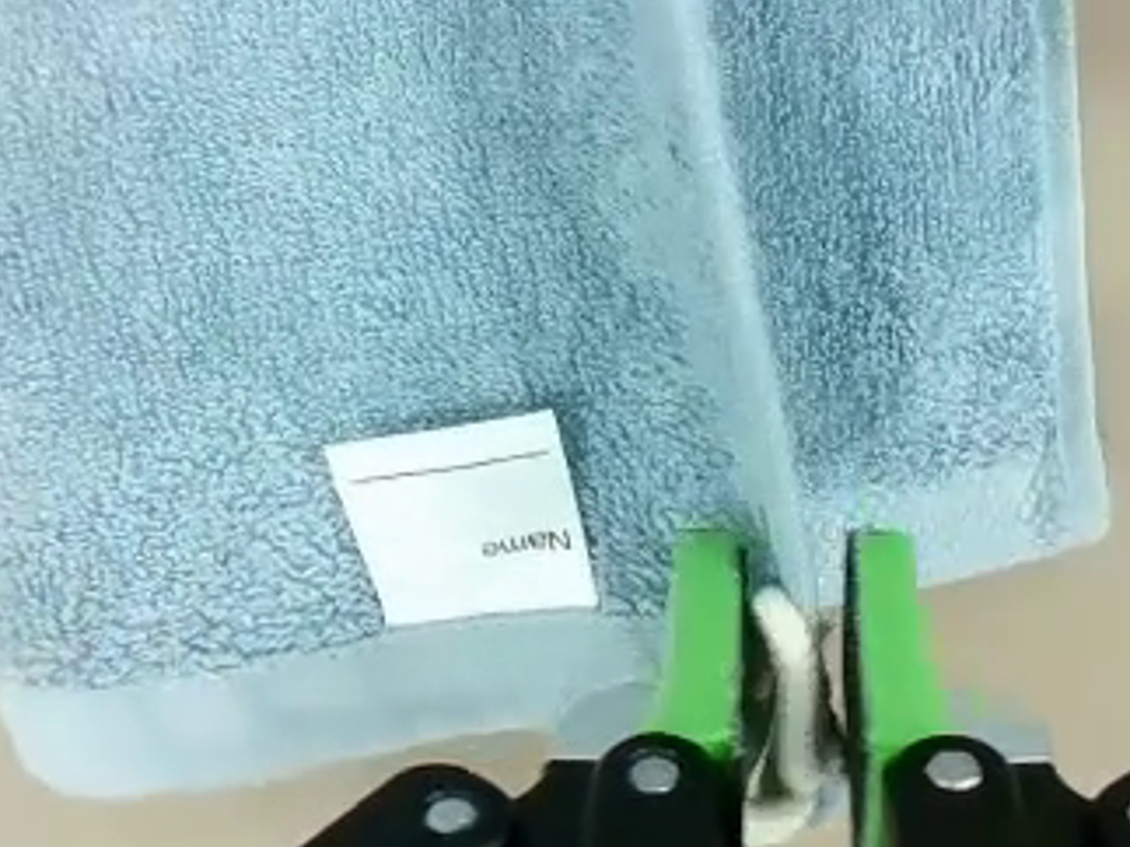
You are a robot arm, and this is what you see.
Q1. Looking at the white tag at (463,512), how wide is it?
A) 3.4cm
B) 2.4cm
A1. A

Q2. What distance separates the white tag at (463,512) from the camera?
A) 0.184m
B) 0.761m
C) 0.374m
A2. A

